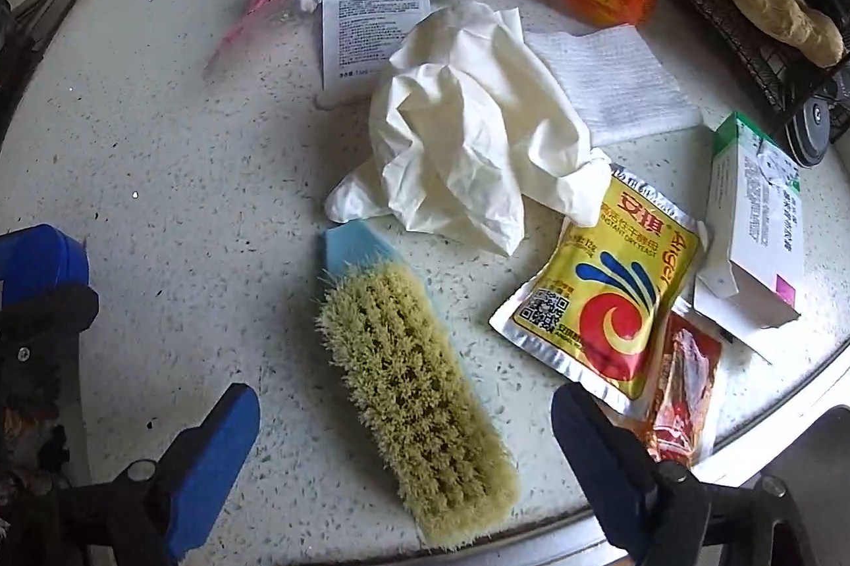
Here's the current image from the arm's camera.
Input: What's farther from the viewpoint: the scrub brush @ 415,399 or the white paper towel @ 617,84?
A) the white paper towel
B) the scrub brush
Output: A)
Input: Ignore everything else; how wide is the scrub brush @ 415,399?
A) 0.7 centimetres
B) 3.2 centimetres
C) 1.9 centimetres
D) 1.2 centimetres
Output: B)
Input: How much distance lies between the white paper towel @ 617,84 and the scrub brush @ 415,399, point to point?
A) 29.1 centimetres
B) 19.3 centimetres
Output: B)
